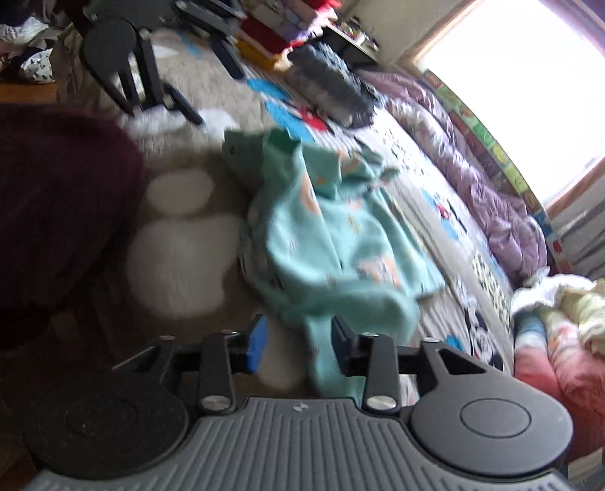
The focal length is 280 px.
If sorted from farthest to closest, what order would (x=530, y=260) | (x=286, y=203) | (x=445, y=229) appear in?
(x=530, y=260)
(x=445, y=229)
(x=286, y=203)

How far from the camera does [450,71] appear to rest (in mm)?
1430

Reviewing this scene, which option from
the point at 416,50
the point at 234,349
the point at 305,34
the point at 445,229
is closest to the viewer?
the point at 234,349

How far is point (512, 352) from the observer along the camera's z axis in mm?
582

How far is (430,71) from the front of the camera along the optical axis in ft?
4.759

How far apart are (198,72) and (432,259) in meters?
0.535

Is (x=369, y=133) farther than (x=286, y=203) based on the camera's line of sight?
Yes

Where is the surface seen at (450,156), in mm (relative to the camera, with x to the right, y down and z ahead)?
(804, -521, 1279)

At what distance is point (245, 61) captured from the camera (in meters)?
0.518

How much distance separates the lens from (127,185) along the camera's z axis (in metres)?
0.197

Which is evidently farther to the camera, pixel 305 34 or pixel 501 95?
pixel 501 95

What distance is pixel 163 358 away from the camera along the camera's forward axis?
0.234 feet

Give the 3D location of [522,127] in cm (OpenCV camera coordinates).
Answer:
(143.7, -81.6, 123.8)

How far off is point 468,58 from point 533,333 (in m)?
1.806

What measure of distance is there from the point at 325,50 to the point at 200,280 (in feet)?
2.092

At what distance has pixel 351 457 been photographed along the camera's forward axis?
41 millimetres

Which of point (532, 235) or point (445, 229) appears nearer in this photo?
point (445, 229)

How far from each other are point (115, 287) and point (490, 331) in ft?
2.312

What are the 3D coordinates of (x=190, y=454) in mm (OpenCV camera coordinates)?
(-20, 37, 39)

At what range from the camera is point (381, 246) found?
13.54 inches

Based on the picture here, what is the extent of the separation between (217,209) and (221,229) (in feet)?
0.075

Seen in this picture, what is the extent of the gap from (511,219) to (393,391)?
5.390 feet

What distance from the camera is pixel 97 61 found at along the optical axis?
0.115 m
